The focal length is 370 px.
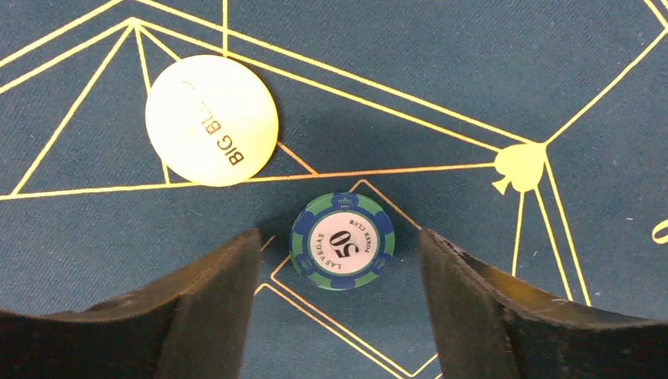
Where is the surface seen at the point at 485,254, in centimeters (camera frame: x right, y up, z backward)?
(6.7, -2.8, -16.0)

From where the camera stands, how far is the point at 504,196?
0.152 metres

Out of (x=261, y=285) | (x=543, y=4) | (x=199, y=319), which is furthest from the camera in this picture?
(x=261, y=285)

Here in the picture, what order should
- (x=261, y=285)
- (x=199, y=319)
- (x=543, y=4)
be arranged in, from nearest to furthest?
(x=199, y=319) < (x=543, y=4) < (x=261, y=285)

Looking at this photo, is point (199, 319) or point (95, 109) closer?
point (199, 319)

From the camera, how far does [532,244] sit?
0.522 feet

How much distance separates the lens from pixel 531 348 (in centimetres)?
6.1

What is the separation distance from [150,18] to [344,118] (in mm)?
76

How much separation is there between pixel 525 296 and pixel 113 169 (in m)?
0.146

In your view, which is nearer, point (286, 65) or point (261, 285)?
point (286, 65)

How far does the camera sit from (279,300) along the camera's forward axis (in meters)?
0.163

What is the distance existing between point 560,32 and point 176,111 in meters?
0.145

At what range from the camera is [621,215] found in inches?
6.15

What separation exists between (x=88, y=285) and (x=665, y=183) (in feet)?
0.824

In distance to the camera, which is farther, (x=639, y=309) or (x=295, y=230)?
(x=639, y=309)

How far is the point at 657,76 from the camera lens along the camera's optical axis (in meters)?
0.139

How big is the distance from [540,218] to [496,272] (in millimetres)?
74

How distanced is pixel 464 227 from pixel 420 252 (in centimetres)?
2.4

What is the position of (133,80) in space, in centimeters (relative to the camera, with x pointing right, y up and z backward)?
(-7.3, 3.9, -13.4)

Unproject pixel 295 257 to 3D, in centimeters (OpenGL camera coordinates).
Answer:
(-1.5, -2.6, -14.3)

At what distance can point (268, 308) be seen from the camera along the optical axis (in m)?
0.164

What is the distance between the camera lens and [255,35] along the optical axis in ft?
0.428

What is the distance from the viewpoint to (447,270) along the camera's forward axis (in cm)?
11.0
